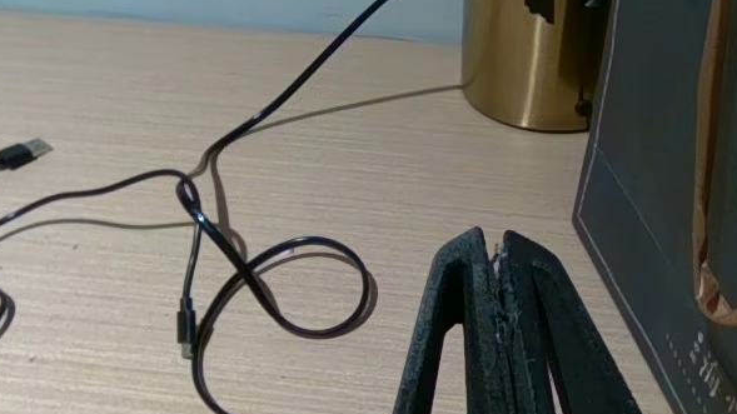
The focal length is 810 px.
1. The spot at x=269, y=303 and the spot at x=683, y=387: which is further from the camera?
The spot at x=269, y=303.
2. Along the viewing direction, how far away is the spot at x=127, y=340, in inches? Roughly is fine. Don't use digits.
Sixteen inches.
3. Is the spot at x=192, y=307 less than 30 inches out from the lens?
Yep.
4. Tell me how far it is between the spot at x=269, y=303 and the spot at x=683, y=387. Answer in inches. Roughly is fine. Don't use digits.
Eight inches.
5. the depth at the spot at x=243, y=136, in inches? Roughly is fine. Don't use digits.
Twenty-one inches.
